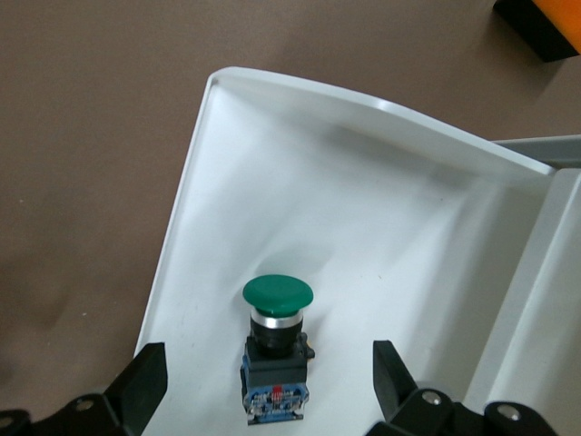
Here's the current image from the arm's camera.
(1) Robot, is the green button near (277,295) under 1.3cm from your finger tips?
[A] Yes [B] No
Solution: B
